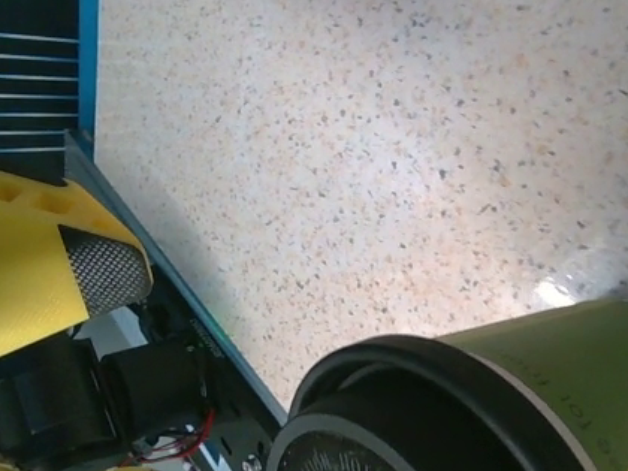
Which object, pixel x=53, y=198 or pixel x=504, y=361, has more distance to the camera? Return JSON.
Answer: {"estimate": "pixel x=53, y=198"}
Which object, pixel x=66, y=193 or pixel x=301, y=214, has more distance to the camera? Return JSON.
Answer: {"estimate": "pixel x=301, y=214"}
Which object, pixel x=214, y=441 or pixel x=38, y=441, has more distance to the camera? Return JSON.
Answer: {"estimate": "pixel x=214, y=441"}
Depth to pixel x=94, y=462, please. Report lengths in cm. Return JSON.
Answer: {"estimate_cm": 36}
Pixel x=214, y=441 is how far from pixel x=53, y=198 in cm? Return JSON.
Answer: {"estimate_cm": 31}
